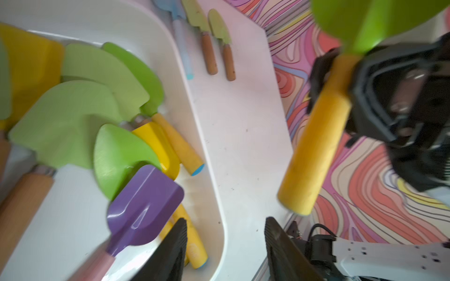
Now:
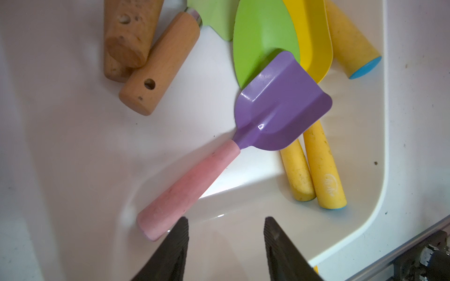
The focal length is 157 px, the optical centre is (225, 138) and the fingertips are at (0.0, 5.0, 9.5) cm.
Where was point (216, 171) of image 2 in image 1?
out of view
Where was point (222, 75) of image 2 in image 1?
[89, 197]
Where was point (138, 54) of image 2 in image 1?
out of view
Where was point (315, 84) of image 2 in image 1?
[172, 182]
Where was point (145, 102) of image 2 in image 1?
out of view
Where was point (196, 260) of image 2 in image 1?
out of view
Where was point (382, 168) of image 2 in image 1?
[222, 225]
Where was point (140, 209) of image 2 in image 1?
out of view
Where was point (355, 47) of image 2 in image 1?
[190, 158]
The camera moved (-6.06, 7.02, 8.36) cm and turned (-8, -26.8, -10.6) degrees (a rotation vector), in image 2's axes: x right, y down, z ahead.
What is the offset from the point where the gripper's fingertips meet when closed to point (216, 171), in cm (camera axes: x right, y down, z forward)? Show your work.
In image 1: out of view, so can't triangulate
Depth: about 14.2 cm
Right of the camera: about -0.8 cm
Down from the camera: about 2.8 cm
From the fingertips = (right, down, depth) - fingertips = (-0.8, 2.8, 14.2) - (0.0, 5.0, 9.5) = (-0.8, -2.2, 4.7) cm
Between the fingers? no
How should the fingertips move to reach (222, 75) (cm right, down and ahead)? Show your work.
In image 1: (89, 197)
Lens distortion: small, but non-square pixels can throw off triangulation
Depth: about 15.2 cm
Right of the camera: about -0.3 cm
Down from the camera: about -5.7 cm
From the fingertips = (right, down, depth) - fingertips = (-0.3, -5.7, 15.2) - (0.0, 5.0, 9.5) = (-0.3, -10.7, 5.7) cm
Between the fingers? no
